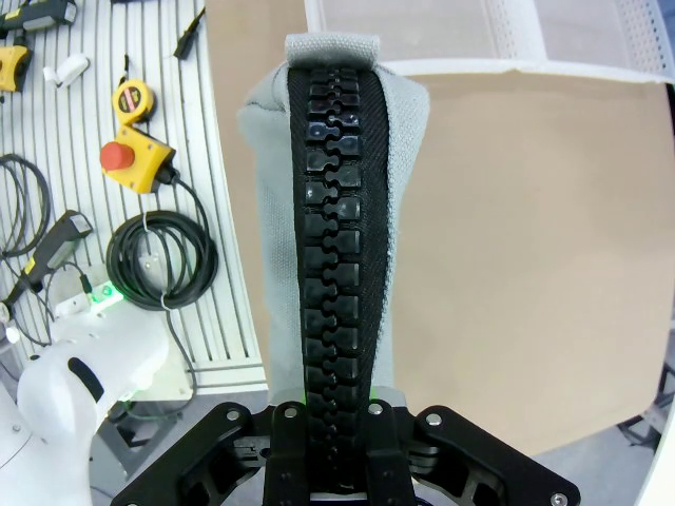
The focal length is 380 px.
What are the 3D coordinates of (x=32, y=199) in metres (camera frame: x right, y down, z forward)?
(-0.529, -0.104, 0.508)

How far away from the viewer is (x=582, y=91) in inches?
14.16

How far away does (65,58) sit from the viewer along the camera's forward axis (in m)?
0.461

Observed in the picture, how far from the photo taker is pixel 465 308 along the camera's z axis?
1.358ft

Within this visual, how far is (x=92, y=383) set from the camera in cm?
35.8

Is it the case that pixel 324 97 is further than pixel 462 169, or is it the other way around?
pixel 462 169

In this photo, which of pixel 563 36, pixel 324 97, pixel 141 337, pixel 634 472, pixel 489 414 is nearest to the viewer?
pixel 324 97

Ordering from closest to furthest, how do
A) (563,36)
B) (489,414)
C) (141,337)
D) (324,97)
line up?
(324,97)
(563,36)
(489,414)
(141,337)

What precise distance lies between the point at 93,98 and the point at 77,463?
0.516 meters

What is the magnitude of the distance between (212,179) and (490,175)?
0.367 meters

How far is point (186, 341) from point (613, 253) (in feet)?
2.047

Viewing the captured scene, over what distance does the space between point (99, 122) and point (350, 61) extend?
0.564 metres

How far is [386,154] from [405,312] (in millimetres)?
341

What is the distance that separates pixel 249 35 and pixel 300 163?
0.353 metres

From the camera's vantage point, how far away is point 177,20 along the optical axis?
462mm

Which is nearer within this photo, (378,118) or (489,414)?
(378,118)

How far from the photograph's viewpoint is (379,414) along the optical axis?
10.2cm

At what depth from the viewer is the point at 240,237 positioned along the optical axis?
1.300ft

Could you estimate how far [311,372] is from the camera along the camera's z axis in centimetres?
9.2

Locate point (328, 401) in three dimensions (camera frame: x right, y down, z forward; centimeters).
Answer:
(-0.2, 3.5, 9.2)

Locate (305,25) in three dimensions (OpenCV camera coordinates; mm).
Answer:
(-34, -245, 350)

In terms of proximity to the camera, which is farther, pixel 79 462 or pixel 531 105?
pixel 531 105

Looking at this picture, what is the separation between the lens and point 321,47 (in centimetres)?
9.7
